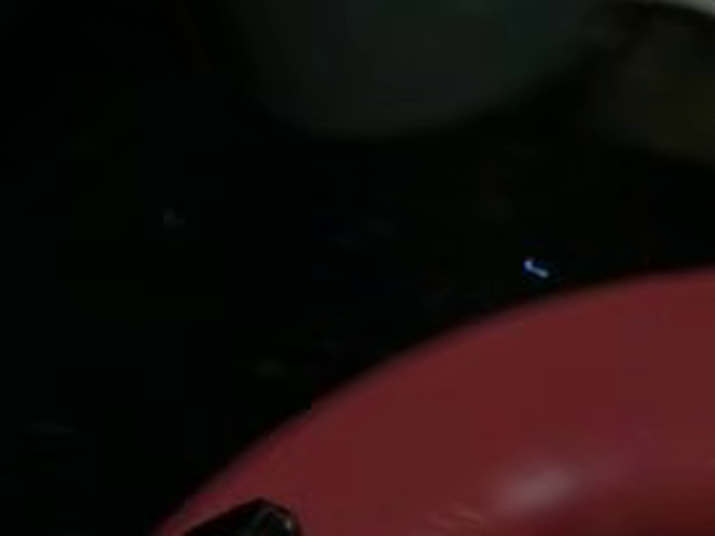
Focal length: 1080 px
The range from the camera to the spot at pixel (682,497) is 16.7 cm.
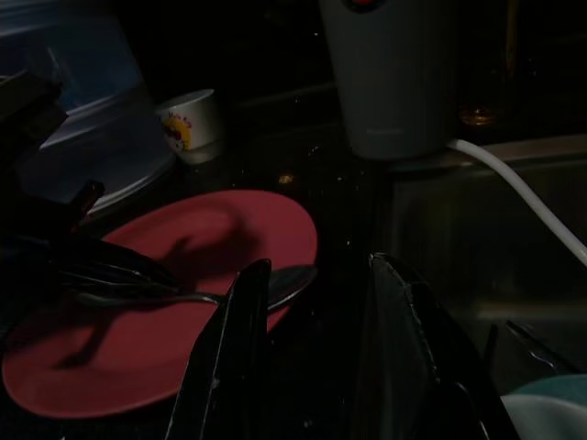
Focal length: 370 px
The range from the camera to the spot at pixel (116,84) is 42.4 cm.
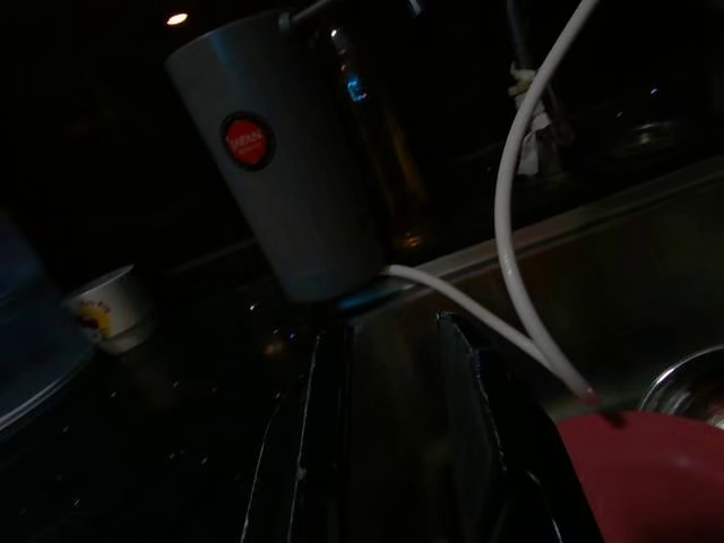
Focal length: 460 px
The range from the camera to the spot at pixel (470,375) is 8.1 cm.
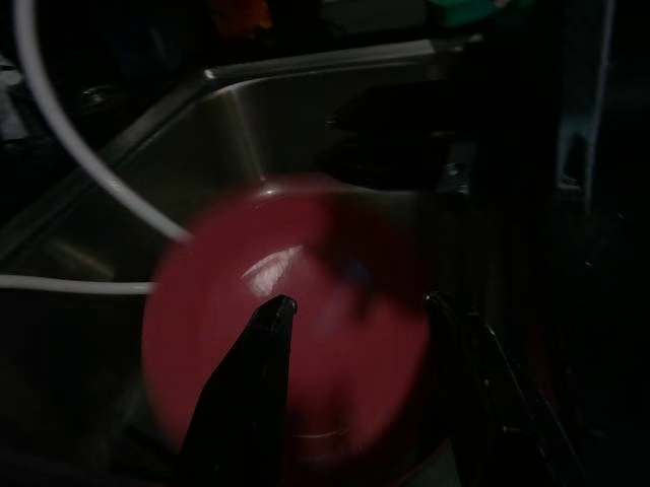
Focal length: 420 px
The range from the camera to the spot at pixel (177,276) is 24.9 cm.
